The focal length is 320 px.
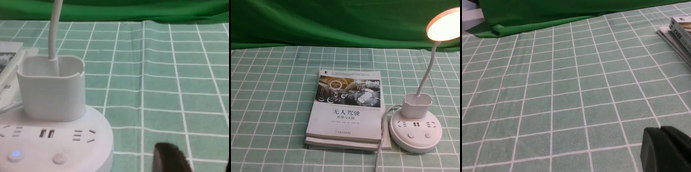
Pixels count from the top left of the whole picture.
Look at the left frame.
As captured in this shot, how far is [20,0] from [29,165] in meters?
0.44

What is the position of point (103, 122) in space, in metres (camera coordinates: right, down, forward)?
(-0.012, 0.039, 0.352)

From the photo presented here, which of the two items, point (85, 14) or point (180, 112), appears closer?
point (180, 112)

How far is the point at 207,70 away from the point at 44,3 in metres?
0.35

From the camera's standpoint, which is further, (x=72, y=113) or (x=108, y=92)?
(x=108, y=92)

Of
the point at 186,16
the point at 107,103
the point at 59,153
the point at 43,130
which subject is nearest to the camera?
the point at 59,153

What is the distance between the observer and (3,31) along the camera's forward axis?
614 millimetres

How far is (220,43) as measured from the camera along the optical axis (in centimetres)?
57.4

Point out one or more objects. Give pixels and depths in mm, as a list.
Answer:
- glowing button [14, 154]: 303 mm
- unlit button [60, 158]: 302 mm

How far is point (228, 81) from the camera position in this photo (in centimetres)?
47.7

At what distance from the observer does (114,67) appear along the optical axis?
50.6 cm

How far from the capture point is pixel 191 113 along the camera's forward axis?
1.363ft

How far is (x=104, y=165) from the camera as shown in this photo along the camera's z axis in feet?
1.02

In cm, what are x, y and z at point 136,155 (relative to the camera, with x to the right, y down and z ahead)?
(2.4, 7.5, 35.4)

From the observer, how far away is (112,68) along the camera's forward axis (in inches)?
19.83

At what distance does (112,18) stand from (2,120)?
0.37m

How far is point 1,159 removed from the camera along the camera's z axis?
11.86 inches

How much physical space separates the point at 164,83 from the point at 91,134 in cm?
17.5
